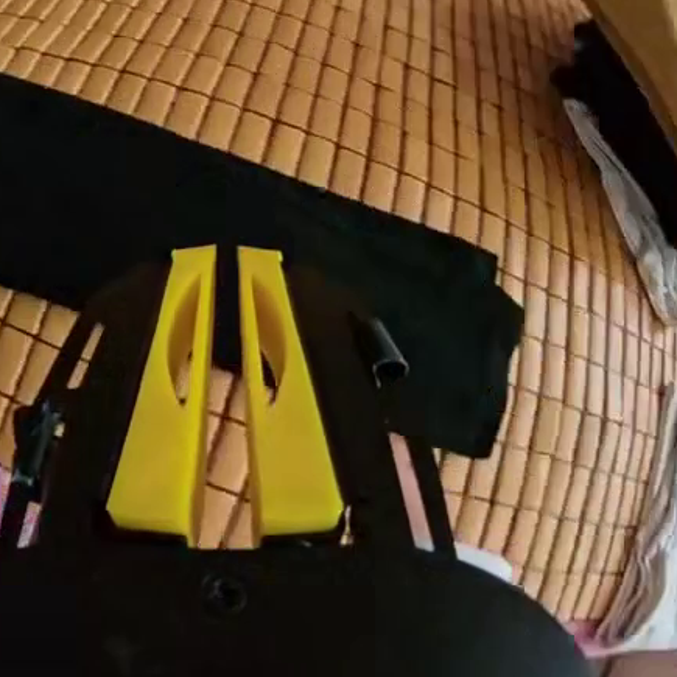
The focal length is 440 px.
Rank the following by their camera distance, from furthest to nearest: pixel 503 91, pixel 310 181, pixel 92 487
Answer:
pixel 503 91, pixel 310 181, pixel 92 487

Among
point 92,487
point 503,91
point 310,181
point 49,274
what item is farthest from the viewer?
point 503,91

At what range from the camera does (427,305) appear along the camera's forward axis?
0.969 feet

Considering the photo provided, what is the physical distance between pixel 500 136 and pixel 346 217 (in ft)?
0.603

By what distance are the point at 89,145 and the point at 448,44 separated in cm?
34.0

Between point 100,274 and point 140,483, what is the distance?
8.12 inches

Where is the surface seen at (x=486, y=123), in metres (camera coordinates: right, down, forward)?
(0.138, -0.178, 0.349)

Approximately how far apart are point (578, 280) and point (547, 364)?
8.3 centimetres

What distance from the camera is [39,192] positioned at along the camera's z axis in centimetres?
21.8

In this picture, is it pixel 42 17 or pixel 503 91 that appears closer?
pixel 42 17

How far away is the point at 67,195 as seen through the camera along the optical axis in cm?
22.4

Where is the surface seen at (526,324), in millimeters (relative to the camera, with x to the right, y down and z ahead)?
(143, -6, 324)

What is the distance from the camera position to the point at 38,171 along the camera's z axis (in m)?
0.218

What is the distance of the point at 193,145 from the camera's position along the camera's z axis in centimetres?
25.7

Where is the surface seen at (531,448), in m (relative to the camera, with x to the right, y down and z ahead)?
(0.143, 0.083, 0.311)

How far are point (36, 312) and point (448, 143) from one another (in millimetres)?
324

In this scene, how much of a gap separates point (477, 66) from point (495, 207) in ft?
0.510

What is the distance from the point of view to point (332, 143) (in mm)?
292

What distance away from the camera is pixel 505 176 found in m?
0.342

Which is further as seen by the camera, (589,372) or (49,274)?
(589,372)

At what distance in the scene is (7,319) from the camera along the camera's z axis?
0.208 m

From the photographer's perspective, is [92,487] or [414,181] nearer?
[92,487]

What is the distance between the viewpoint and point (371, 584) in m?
0.054
